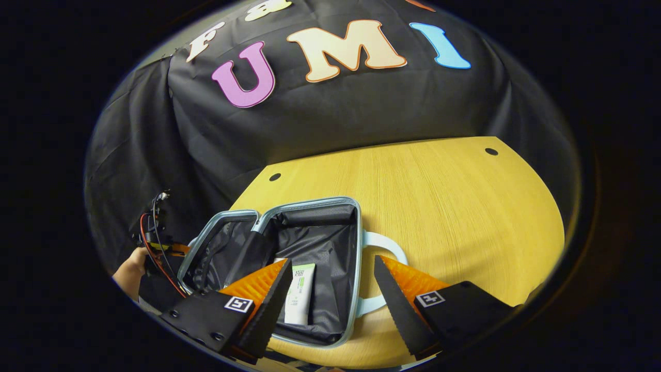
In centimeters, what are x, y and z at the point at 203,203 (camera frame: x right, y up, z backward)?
(-72.9, -8.2, -73.1)

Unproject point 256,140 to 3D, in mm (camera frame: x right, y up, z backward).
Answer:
(-327, 248, -641)

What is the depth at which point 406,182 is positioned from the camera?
16.35 inches

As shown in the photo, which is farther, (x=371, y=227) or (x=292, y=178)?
(x=292, y=178)

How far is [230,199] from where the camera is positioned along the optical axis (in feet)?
2.893

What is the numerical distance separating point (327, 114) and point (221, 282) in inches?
26.16

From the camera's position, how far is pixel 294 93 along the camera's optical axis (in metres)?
0.485

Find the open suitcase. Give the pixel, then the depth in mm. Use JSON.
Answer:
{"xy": [315, 232], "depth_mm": 357}

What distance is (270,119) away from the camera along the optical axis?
0.563 m

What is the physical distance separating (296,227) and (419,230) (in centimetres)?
27.8

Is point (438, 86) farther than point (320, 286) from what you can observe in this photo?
Yes

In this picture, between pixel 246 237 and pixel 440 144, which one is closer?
pixel 246 237

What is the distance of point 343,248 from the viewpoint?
11.73 inches

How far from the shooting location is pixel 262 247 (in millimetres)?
311

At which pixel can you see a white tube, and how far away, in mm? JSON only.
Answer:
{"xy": [299, 295], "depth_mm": 228}

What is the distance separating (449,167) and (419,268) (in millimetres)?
360

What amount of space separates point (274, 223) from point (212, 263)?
0.729 feet

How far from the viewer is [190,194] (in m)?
0.653

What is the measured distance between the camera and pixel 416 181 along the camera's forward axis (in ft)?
1.338
